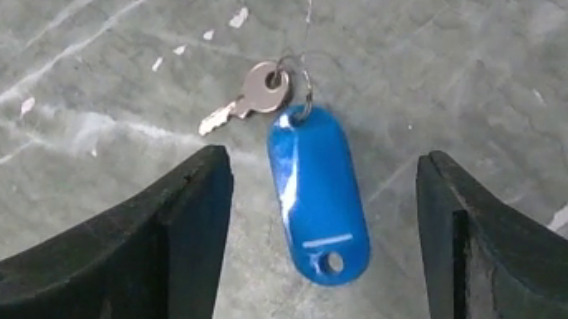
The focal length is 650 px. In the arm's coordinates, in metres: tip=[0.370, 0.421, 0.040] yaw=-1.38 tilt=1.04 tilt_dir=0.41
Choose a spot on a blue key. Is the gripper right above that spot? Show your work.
Blue key: pixel (312, 167)
Spot straight below the gripper: (372, 155)
Offset right in the picture ≈ -0.015 m
Offset up in the picture ≈ -0.003 m
Picture right, in the arm's axes = (cos(yaw), sin(yaw)) = (cos(-1.38), sin(-1.38)) = (0.190, -0.982)
Picture up, in the arm's axes = (-sin(yaw), cos(yaw)) = (0.982, 0.190)
Move = offset right × picture right + offset up × picture up = -0.015 × (0.190, -0.982) + (-0.003) × (0.982, 0.190) = (-0.006, 0.014) m
Goal = tip + move = (0.370, 0.421) + (-0.006, 0.014) = (0.364, 0.435) m
Distance to move = √((-0.006)² + 0.014²) = 0.015 m
Lined up (within 0.02 m)? 0.015 < 0.02, so yes
